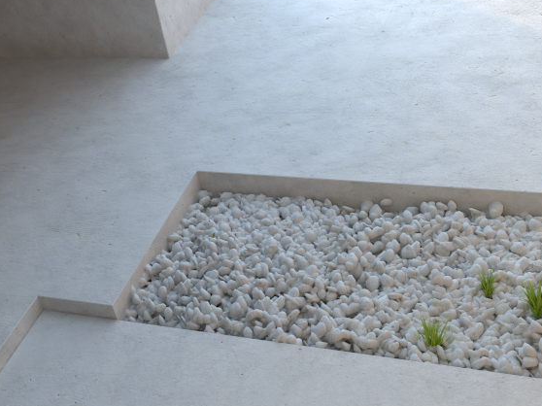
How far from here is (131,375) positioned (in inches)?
95.3

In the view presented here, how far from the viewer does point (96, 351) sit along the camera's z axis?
2524mm

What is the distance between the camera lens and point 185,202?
3.03m

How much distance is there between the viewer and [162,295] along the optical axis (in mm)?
2695

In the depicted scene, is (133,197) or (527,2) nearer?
(133,197)

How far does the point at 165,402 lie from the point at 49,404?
13.8 inches

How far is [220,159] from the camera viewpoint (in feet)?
10.3

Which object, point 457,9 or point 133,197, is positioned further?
point 457,9

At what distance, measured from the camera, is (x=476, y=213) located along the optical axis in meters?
2.78

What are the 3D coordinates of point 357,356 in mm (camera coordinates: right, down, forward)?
(242, 423, 2352)

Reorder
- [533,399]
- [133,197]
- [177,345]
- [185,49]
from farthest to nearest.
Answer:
[185,49] > [133,197] > [177,345] > [533,399]

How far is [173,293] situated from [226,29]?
1.62 m

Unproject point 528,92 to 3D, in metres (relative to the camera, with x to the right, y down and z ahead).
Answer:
(0.91, -0.38, 3.17)

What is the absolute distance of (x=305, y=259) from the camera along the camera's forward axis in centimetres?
271

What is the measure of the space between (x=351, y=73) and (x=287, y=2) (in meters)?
0.75

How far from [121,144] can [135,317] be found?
2.89 ft

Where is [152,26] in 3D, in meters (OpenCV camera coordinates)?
(-0.50, -0.73, 3.76)

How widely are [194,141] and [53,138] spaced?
61cm

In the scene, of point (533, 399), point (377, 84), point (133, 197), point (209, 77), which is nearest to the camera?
point (533, 399)

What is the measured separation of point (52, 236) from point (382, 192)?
44.2 inches

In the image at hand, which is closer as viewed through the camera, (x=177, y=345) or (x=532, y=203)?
(x=177, y=345)

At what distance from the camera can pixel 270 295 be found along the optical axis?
2639mm

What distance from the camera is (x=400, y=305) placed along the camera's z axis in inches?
99.6
